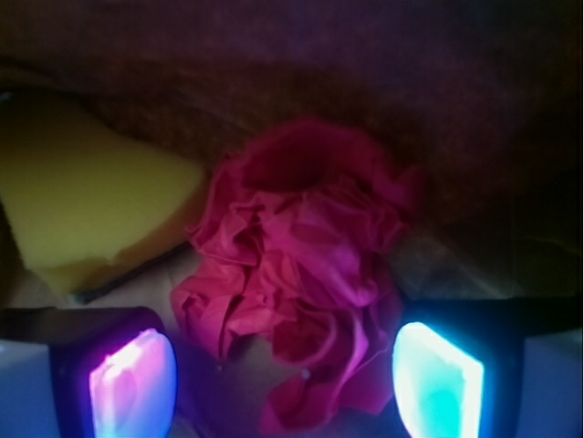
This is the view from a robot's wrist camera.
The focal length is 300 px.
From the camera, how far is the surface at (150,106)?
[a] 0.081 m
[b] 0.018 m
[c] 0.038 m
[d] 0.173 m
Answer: a
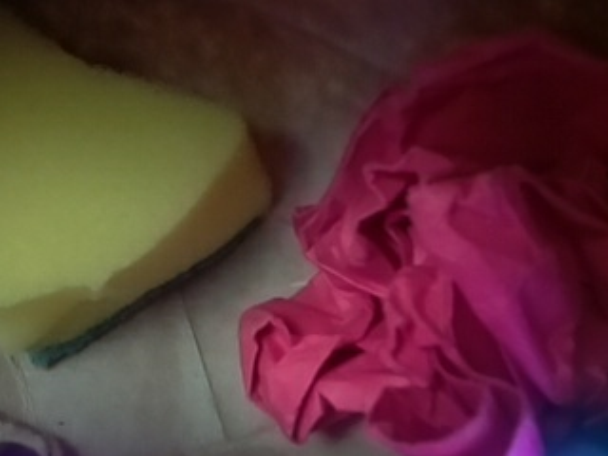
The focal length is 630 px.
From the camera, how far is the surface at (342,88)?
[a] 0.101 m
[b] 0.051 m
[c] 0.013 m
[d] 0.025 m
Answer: a
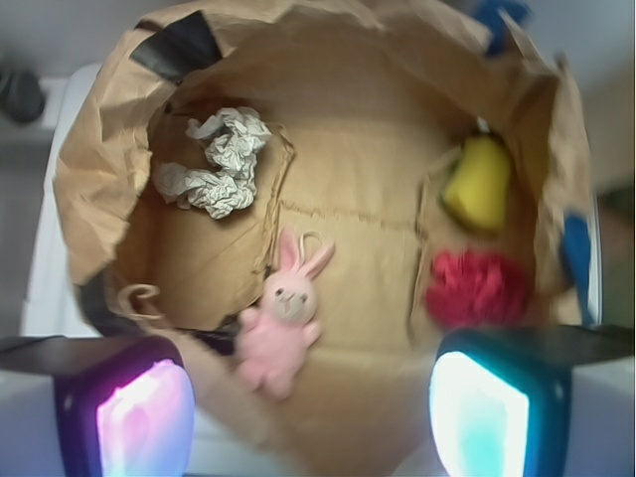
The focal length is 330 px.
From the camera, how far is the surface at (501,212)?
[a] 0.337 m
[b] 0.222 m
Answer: b
